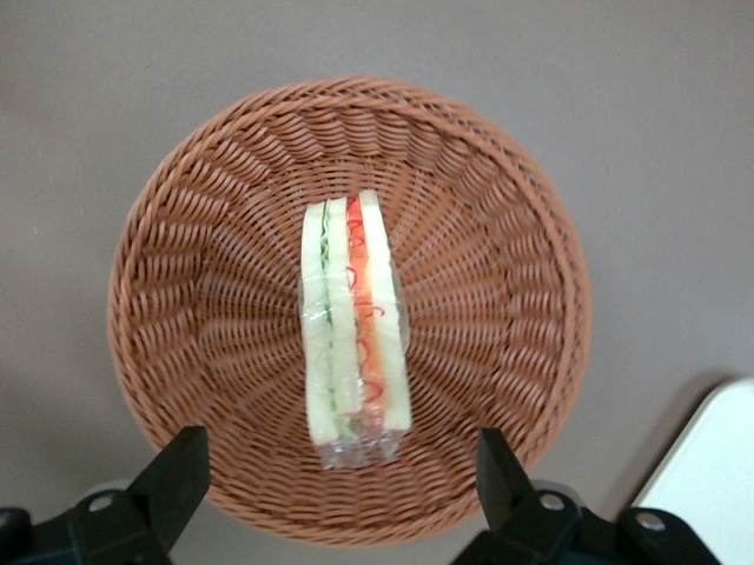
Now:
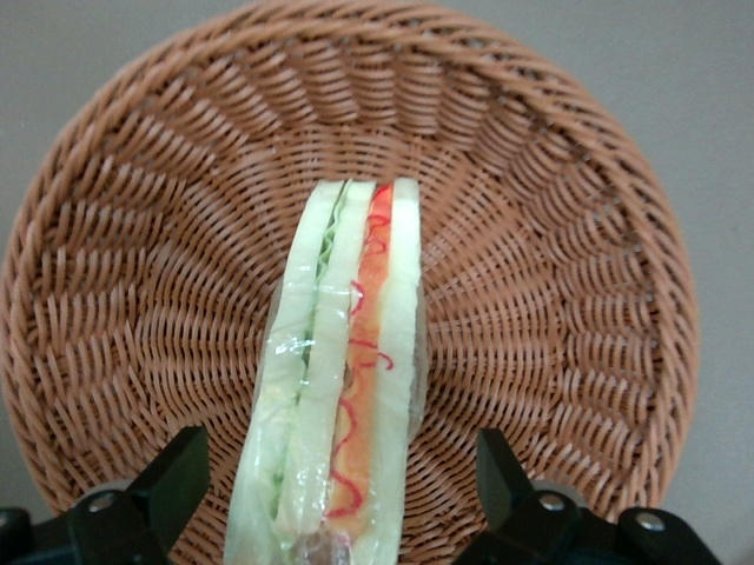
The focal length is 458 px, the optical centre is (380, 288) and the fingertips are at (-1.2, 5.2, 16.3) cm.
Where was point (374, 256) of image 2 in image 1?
[357, 247]
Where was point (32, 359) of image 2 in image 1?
[140, 373]
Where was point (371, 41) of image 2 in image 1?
[323, 107]
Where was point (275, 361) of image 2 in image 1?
[311, 326]
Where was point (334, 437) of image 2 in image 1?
[359, 360]
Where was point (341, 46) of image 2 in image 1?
[302, 114]
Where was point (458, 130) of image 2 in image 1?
[395, 148]
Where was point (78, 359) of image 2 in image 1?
[167, 368]
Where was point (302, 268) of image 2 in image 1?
[312, 266]
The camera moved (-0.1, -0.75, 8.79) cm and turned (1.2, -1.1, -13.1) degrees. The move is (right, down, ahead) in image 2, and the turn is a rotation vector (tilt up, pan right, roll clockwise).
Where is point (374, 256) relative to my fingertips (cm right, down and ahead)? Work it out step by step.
Same point in image 1: (357, 247)
Lens distortion: small
With the camera's turn undone = (357, 247) rotated by (-1.2, 1.1, 13.1) degrees = (375, 253)
Shift in y = 253 - 256 = -3 px, too small to triangulate
Depth ~ 16.6 cm
Right of the camera = (x - centre x) * depth / focal length = (374 - 380) * 16.6 / 458 = -0.2 cm
Down from the camera = (y - centre y) * depth / focal length = (256 - 288) * 16.6 / 458 = -1.2 cm
Offset = (right, down, depth) - fingertips = (-0.2, -1.2, 16.6) - (-1.2, 5.2, 16.3) = (1.0, -6.4, 0.3) cm
Would the fingertips close on that exact spot? no
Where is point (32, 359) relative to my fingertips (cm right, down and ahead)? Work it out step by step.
Same point in image 1: (140, 373)
Lens distortion: small
With the camera's turn undone = (140, 373) rotated by (-1.2, 1.1, 13.1) degrees = (136, 327)
Shift in x = 136 - 32 = 104 px
Pixels from centre = 136 - 380 = -244 px
Depth = (focal length * move right - pixels from centre * move ahead) / shift = (458 * (-0.1) - (-244) * 8.79) / 104 = (-45.8 - (-2144.76)) / 104 = 2098.96 / 104 = 20.2 cm
Right of the camera = (x - centre x) * depth / focal length = (32 - 380) * 20.2 / 458 = -15.3 cm
Down from the camera = (y - centre y) * depth / focal length = (359 - 288) * 20.2 / 458 = 3.1 cm
Offset = (right, down, depth) - fingertips = (-15.3, 3.1, 20.2) - (-1.2, 5.2, 16.3) = (-14.1, -2.1, 3.9) cm
Would the fingertips close on that exact spot? no
